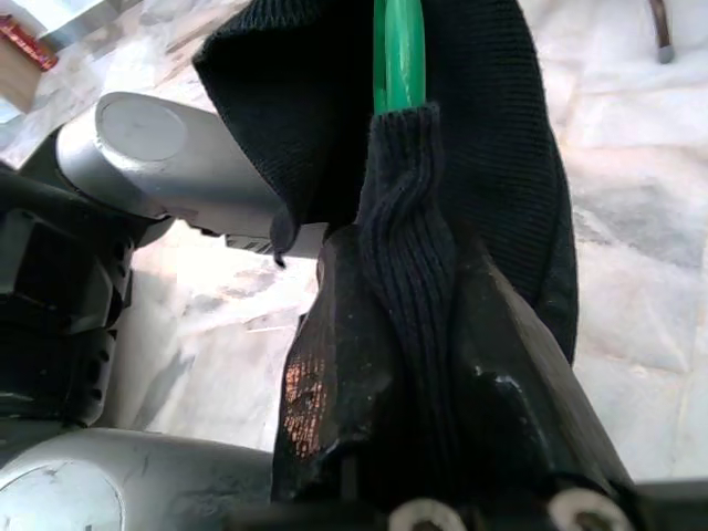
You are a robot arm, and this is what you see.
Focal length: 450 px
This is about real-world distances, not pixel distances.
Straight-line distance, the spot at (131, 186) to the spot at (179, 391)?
0.792 meters.
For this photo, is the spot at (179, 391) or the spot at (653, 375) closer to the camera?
The spot at (653, 375).
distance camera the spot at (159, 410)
0.961 meters.
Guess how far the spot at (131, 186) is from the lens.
0.287 meters.
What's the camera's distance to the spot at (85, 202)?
0.269 meters.
